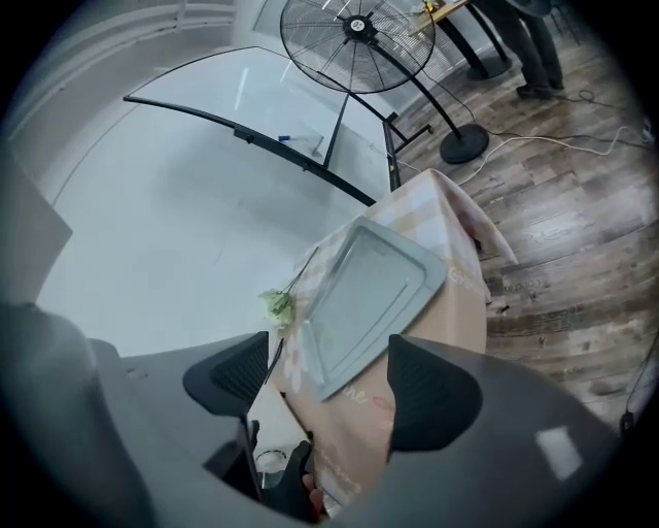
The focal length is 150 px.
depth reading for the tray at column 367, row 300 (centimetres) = 23.4
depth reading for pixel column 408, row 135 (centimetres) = 135.8
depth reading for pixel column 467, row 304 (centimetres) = 14.7
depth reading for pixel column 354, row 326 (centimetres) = 23.9
